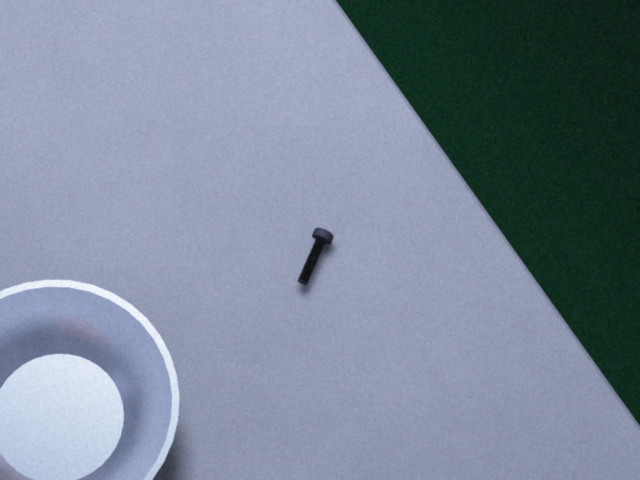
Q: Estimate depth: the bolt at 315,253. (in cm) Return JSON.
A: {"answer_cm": 89.0}
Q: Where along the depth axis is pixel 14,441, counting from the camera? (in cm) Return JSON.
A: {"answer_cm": 86.6}
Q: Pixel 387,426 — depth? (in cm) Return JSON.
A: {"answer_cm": 87.3}
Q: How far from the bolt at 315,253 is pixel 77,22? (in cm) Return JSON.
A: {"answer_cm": 16.3}
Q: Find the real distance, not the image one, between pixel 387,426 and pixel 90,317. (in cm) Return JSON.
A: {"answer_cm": 14.1}
